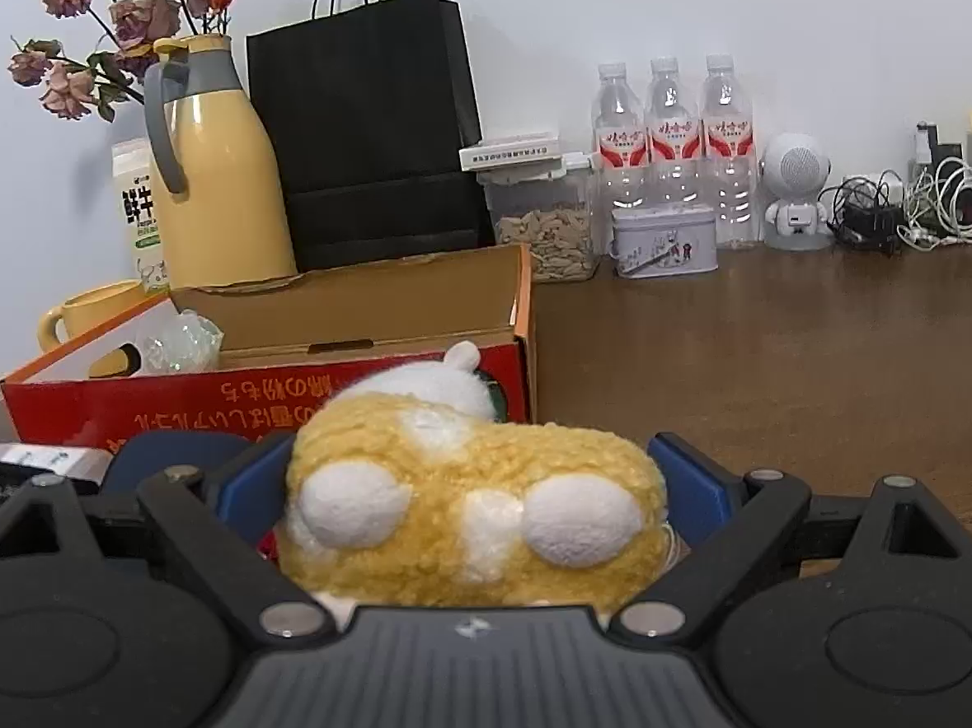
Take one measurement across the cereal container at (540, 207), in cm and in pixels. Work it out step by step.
Physical span ~ 9.9 cm
Edges: (496, 232), (591, 213)
Span in pixels = sqrt((591 - 496)**2 + (232 - 213)**2) = 97 px
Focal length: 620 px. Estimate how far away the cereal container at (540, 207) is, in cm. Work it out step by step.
Depth = focal length * physical span / span in pixels = 620 * 9.9 / 97 = 63.3 cm
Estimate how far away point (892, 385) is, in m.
0.298
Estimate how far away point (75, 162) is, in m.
0.851
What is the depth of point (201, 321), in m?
0.456
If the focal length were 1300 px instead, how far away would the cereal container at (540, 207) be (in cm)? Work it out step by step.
Depth = focal length * physical span / span in pixels = 1300 * 9.9 / 97 = 132.7 cm
